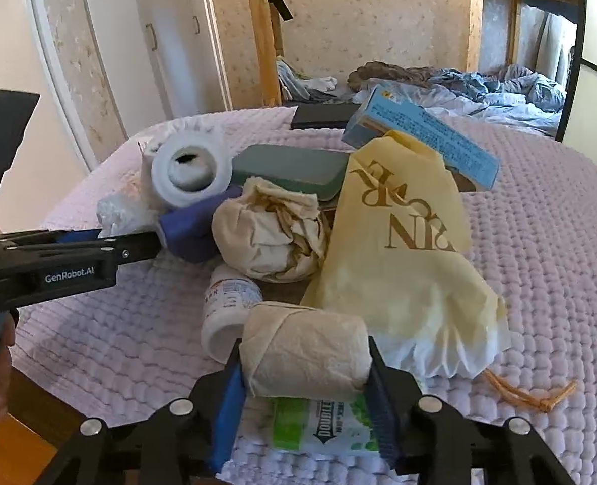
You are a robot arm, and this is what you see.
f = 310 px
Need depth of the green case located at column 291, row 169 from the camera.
0.199 metres.
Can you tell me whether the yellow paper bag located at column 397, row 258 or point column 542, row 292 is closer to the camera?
The yellow paper bag located at column 397, row 258.
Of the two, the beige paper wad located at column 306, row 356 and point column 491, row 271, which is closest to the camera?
The beige paper wad located at column 306, row 356.
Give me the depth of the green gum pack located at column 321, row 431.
0.104 metres.
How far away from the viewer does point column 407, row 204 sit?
0.123 metres.
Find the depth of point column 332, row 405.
0.109 metres.
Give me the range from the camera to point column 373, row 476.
0.099 metres.
